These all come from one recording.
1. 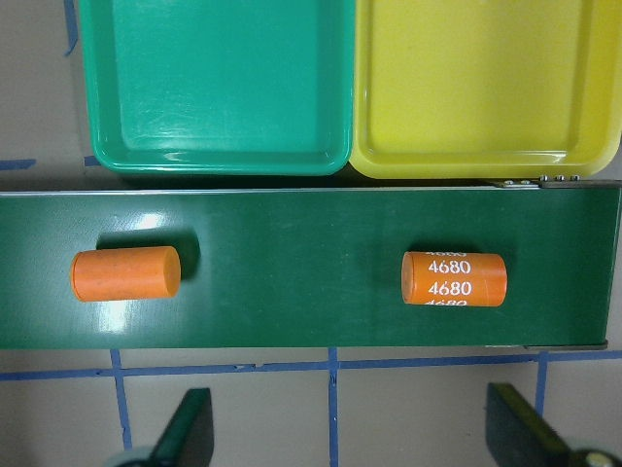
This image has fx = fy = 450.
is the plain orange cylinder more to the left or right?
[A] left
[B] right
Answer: [A] left
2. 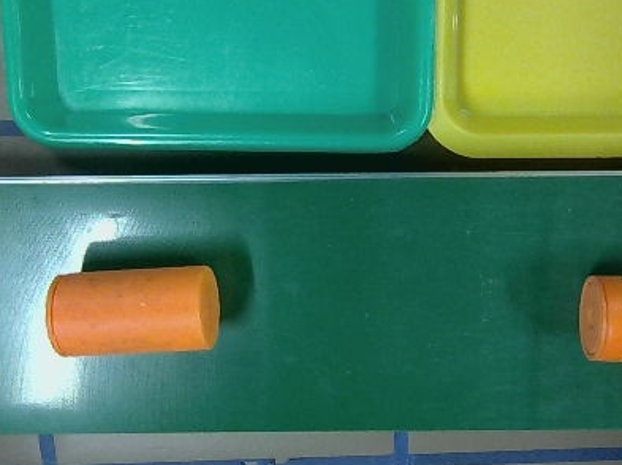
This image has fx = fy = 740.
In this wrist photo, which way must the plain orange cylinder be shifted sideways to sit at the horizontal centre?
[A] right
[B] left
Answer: [A] right
